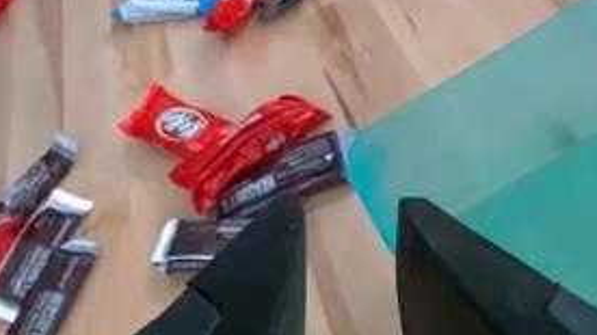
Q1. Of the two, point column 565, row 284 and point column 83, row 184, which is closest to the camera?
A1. Point column 565, row 284.

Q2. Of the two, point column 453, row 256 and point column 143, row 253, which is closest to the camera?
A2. Point column 453, row 256.

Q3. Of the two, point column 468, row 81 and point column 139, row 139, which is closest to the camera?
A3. Point column 468, row 81.

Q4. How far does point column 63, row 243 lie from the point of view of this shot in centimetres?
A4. 39.3 centimetres.

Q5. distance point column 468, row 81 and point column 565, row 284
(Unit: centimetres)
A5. 8.5 centimetres.

